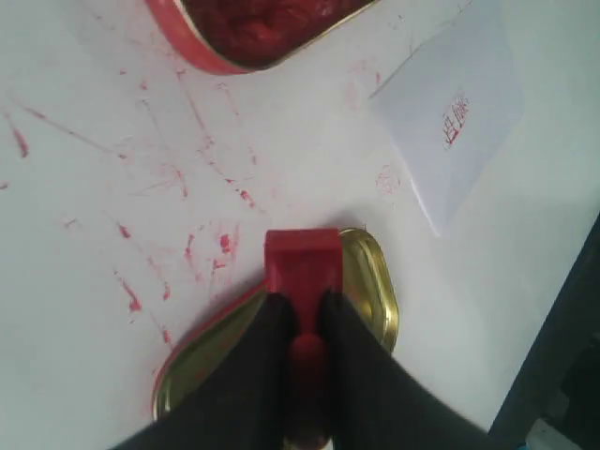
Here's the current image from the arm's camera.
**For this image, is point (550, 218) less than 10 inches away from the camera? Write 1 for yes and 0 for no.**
0

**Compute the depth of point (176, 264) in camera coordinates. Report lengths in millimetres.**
~176 millimetres

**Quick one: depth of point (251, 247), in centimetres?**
~19.8 centimetres

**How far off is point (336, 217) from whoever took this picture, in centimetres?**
~23.0 centimetres

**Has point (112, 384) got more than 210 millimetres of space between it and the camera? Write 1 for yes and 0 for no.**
0

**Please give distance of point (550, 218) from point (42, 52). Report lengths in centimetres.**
~38.6 centimetres

